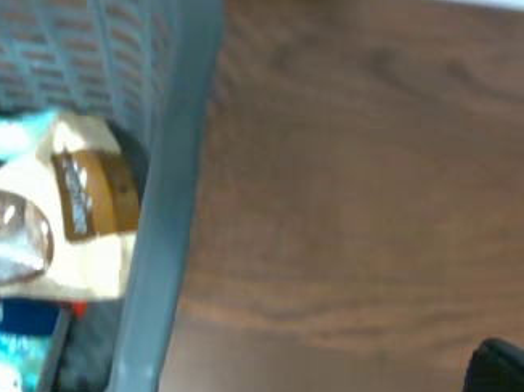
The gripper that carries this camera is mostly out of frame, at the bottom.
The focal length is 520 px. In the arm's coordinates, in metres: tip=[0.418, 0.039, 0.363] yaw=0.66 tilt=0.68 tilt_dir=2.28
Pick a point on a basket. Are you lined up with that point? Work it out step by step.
Basket: pixel (23, 8)
Where the gripper would land if lowered straight down: (202, 343)
Offset right in the image ≈ -0.104 m
Offset up in the image ≈ 0.195 m
Image right, in the arm's axes = (cos(yaw), sin(yaw)) = (cos(0.66), sin(0.66)) = (0.790, 0.613)
Image up, in the arm's axes = (-sin(yaw), cos(yaw)) = (-0.613, 0.790)
Move = offset right × image right + offset up × image up = -0.104 × (0.790, 0.613) + 0.195 × (-0.613, 0.790) = (-0.202, 0.090) m
New position = tip + move = (0.418, 0.039) + (-0.202, 0.090) = (0.216, 0.129) m
Length of the move = √((-0.202)² + 0.090²) = 0.221 m
Lined up (within 0.02 m)? 0.221 ≥ 0.02, so no
